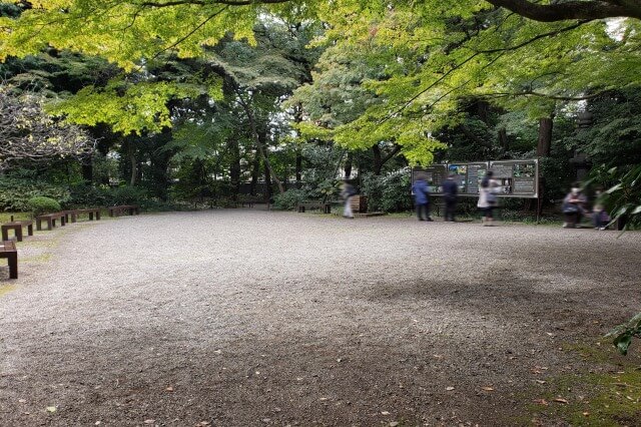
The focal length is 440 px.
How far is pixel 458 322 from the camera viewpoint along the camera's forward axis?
477 centimetres

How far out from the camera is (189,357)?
3.94 m

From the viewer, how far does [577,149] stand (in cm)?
1549

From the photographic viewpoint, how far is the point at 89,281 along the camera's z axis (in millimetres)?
6934

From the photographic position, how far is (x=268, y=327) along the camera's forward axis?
15.5ft

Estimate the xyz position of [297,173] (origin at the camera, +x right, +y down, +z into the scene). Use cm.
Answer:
(-153, -269, 3020)

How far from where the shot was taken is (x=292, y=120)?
26.6 metres

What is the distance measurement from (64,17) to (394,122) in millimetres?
6529

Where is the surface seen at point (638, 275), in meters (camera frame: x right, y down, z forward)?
(4.91, 0.95, 6.84)

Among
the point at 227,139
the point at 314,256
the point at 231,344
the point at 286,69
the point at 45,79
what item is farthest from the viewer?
the point at 227,139

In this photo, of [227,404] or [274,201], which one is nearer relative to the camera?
[227,404]

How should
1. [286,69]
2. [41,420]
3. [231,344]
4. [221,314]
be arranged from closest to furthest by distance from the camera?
[41,420], [231,344], [221,314], [286,69]

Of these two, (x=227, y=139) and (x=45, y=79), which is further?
(x=227, y=139)

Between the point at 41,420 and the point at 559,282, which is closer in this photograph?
the point at 41,420

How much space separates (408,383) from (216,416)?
56.1 inches

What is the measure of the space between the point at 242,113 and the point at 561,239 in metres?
20.9

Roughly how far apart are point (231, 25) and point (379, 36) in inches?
140

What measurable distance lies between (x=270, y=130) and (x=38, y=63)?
12.9 m

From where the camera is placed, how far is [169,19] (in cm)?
578

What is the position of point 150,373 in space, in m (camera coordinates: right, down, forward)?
(-1.38, 1.30, 3.62)

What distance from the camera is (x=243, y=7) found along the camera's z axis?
19.1 feet

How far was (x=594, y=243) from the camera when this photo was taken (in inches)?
394

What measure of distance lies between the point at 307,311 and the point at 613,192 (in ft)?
12.6
